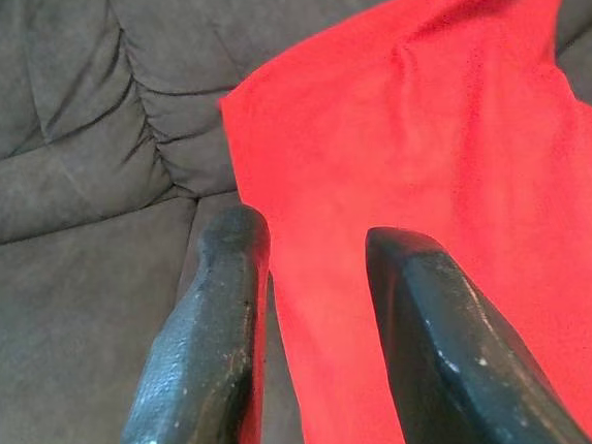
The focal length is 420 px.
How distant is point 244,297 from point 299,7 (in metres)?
0.485

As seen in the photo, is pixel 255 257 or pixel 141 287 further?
pixel 141 287

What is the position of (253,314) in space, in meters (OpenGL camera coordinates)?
(-0.006, -0.014, -0.063)

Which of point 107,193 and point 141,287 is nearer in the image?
point 141,287

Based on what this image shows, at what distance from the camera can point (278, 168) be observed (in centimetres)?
42.7

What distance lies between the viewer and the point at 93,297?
0.495 meters

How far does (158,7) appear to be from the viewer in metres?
0.491

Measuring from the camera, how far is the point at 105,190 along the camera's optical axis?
58.7 cm

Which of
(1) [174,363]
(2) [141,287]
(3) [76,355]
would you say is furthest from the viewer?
(2) [141,287]

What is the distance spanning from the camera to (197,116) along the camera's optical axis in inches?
21.61

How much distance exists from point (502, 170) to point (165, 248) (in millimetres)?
401

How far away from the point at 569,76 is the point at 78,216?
653 mm

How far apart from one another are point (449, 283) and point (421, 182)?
0.306 meters

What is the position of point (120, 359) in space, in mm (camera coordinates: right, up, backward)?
(-181, -142, -431)

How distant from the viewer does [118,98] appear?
54.6 cm

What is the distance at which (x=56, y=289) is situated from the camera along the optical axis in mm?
516

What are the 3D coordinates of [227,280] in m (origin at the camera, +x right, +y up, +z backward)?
(-0.011, -0.009, -0.067)

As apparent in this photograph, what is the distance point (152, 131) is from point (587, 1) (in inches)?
21.48

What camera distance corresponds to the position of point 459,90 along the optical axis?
1.377ft

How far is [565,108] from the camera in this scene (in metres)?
0.400

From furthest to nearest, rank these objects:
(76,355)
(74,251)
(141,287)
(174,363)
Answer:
(74,251), (141,287), (76,355), (174,363)

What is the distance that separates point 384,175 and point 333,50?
190mm

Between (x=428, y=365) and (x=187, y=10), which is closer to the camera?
(x=428, y=365)
